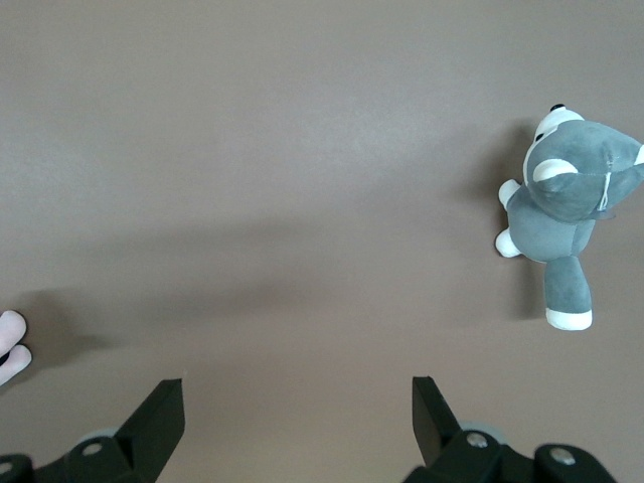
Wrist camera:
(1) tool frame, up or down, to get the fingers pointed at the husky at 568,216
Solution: It's up.
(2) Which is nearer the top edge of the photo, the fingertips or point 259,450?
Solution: The fingertips are nearer the top of the photo than point 259,450.
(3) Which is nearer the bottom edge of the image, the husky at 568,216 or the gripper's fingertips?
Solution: The gripper's fingertips are nearer the bottom of the image than the husky at 568,216.
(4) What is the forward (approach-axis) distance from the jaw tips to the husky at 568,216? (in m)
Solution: Something like 0.29 meters.
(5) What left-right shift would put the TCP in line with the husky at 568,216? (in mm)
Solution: That's 293 millimeters right.
